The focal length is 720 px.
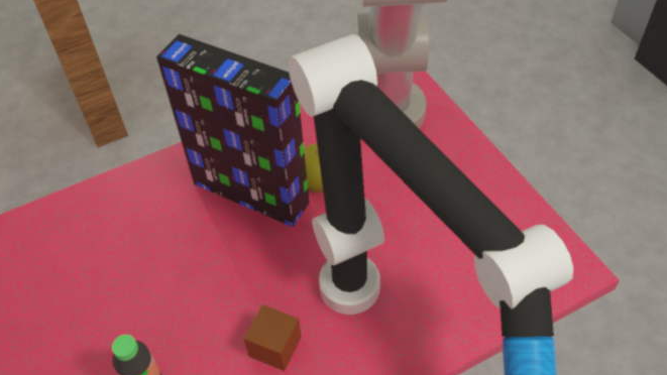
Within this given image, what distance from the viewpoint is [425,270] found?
1.105m

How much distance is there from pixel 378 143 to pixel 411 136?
34 millimetres

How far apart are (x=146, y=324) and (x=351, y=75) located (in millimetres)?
534

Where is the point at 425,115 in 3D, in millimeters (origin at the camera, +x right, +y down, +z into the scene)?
(164, -129, 1297)

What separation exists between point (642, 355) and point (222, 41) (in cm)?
187.1

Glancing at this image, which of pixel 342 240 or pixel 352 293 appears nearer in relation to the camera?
pixel 342 240

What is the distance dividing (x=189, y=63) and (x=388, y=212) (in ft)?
1.324

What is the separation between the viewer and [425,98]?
128.6 centimetres

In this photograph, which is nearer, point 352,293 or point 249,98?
point 249,98

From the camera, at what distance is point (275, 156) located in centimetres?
103.3

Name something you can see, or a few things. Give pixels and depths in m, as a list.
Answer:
- cube (272,337): 0.983 m
- box (237,127): 1.026 m
- bottle (135,367): 0.930 m

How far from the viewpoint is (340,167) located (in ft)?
2.771

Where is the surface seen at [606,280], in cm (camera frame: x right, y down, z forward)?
(40.4, 13.8, 108.4)

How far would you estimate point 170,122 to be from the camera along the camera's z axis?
8.575ft

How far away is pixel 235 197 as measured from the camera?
1.182 meters

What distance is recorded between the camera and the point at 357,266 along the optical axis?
0.995 m

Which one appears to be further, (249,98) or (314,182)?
(314,182)

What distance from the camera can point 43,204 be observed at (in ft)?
3.963
